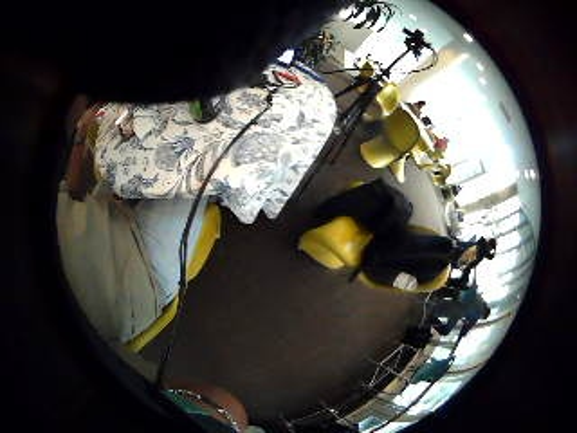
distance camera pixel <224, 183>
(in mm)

204 mm

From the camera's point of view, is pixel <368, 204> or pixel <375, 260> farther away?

pixel <368, 204>

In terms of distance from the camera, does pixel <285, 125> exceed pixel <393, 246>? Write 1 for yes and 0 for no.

0

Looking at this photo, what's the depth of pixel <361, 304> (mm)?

908 mm

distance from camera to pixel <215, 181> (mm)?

199 mm

